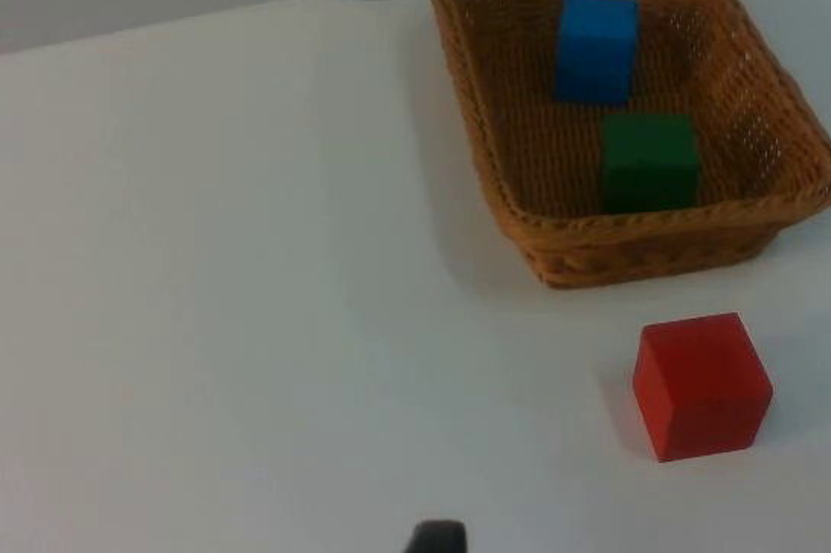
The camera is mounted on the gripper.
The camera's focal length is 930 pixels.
the red cube measured width (cm): 6.8
the basket z distance from camera (cm): 48.3
range the red cube at (702, 386) to the basket at (671, 235) (cm): 9.1
